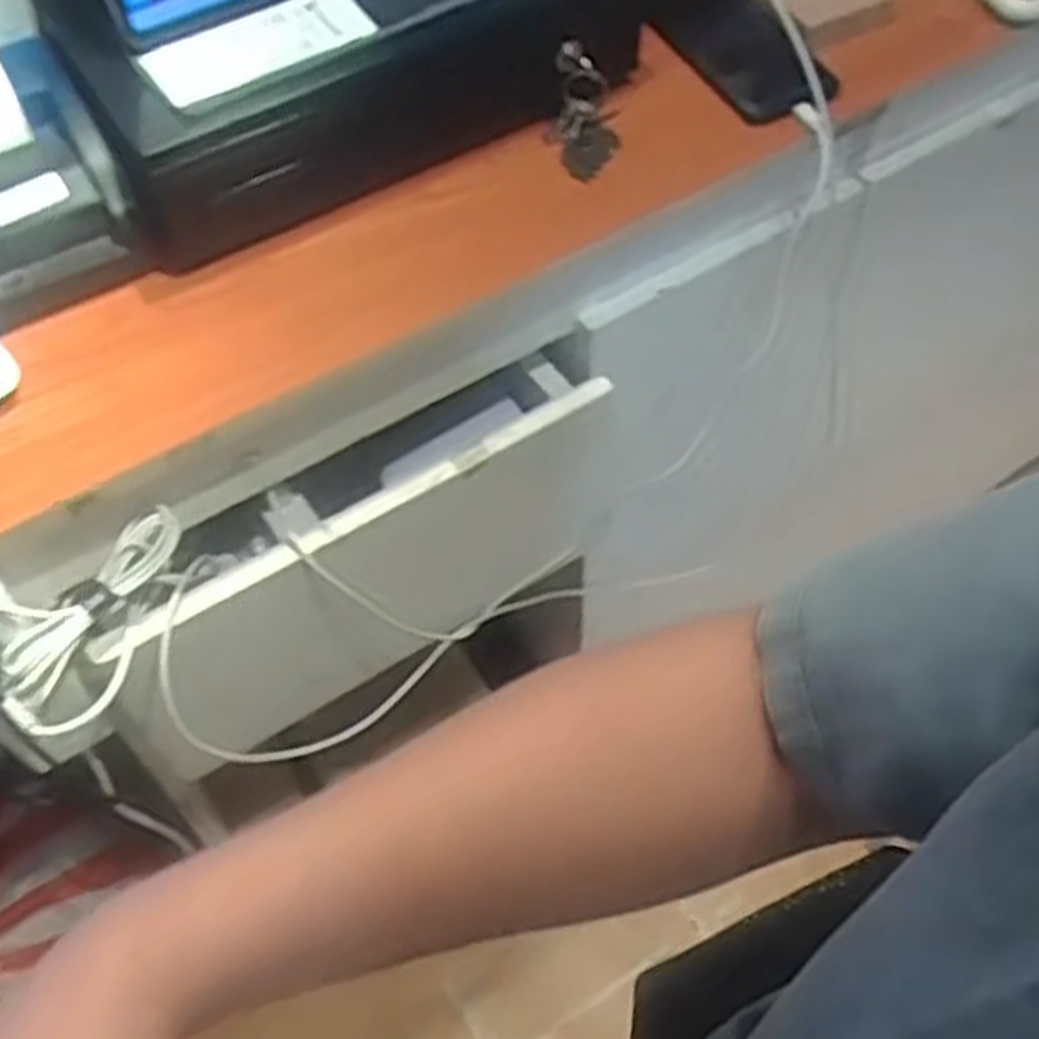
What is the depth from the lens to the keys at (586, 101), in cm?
73.5
